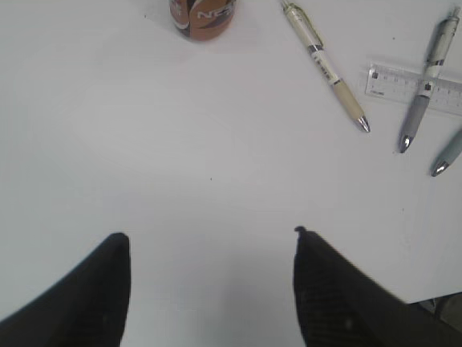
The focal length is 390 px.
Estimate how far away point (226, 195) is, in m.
0.361
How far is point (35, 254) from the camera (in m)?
0.350
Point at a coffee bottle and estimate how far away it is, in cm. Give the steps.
Pixel: (204, 5)
Edges: (170, 8), (234, 8)
Size in the image = 234 - 170 = 64 px
True size ≈ 5.1 cm
Depth = focal length * true size / size in the image = 390 * 5.1 / 64 = 31.1 cm
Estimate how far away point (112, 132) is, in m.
0.359
